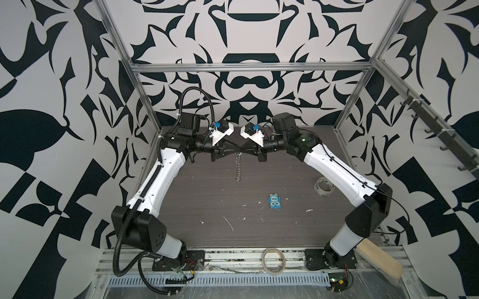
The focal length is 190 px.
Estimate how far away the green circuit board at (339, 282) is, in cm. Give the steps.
Real size ~ 7.2 cm
Edge pixels: (329, 282), (349, 282)
Size in pixels = 349 - 329 = 20 px
Distance from the camera = focal length * real size / size in pixels = 190 * 7.2 / 20 = 68.4 cm
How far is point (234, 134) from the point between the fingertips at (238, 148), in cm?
9.8
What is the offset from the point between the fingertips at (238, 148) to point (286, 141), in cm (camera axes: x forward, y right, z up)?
-10.2, 15.0, 2.2
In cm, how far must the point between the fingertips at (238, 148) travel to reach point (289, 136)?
19.3
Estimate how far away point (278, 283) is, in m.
0.714
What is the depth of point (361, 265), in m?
0.740
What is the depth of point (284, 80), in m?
1.034
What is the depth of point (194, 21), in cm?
80.0
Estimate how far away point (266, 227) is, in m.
0.842
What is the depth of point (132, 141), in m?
0.980
